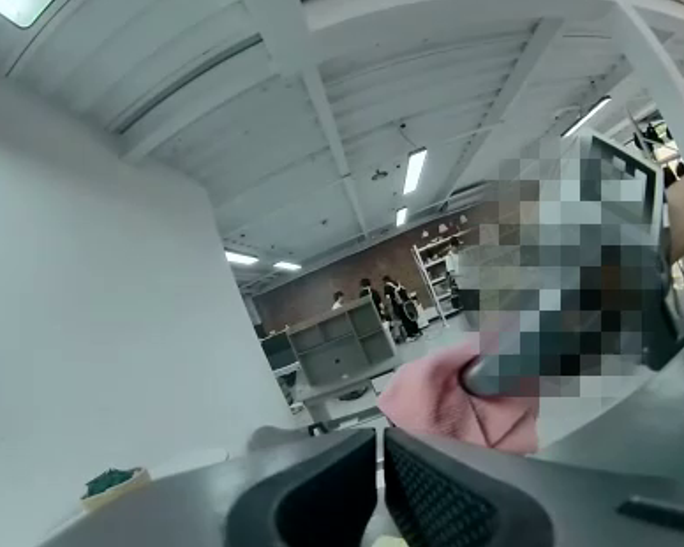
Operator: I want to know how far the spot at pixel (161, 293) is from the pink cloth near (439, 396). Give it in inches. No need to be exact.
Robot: 66 inches.
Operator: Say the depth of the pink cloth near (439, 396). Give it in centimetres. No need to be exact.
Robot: 15 centimetres.
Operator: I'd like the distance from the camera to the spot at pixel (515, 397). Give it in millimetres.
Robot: 145 millimetres.
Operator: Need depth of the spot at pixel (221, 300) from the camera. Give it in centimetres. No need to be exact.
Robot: 197 centimetres.
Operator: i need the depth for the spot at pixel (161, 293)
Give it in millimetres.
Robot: 1407 millimetres.
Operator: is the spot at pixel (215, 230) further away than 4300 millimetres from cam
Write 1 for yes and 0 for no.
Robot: 0
